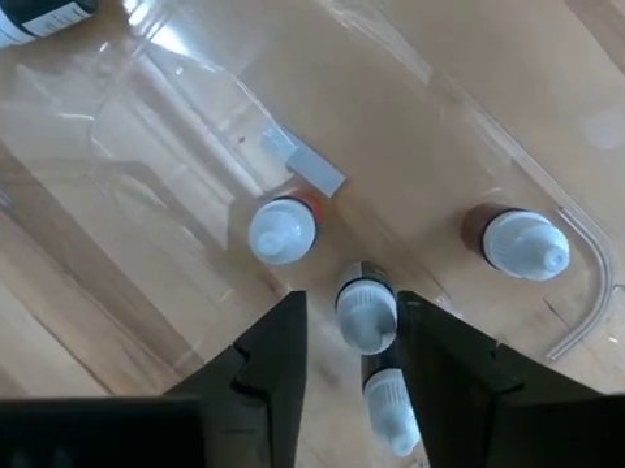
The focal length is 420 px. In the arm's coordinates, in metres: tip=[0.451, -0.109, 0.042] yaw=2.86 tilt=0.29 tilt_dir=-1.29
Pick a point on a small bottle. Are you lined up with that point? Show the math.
Small bottle: pixel (367, 312)
Spot straight below the gripper: (355, 306)
Error right in the image ~ 0.003 m
Error up in the image ~ -0.001 m
Image right, in the arm's axes = (cos(yaw), sin(yaw)) = (cos(2.86), sin(2.86)) = (-0.961, 0.278)
Image up, in the arm's axes = (-sin(yaw), cos(yaw)) = (-0.278, -0.961)
Move = error right * image right + error up * image up = 0.003 * (-0.961, 0.278) + (-0.001) * (-0.278, -0.961) = (-0.003, 0.002) m
Goal = tip + move = (0.451, -0.109) + (-0.003, 0.002) = (0.448, -0.107) m
Distance to move = sqrt((-0.003)**2 + 0.002**2) = 0.004 m
Lined up (within 0.02 m)? 0.004 < 0.02, so yes
